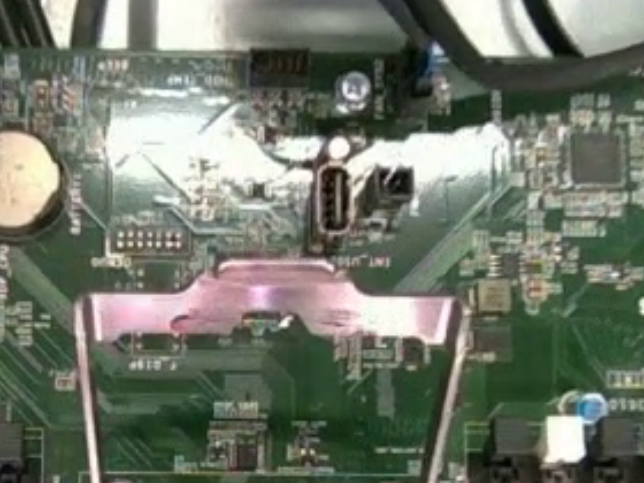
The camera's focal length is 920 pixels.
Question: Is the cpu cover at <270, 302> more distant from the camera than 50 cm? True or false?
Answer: false

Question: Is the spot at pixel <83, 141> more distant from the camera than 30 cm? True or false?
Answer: false

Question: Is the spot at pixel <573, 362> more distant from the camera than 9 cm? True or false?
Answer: true

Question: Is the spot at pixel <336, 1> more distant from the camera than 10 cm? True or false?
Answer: true

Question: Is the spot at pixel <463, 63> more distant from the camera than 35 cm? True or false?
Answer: false

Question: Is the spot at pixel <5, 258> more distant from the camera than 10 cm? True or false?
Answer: true

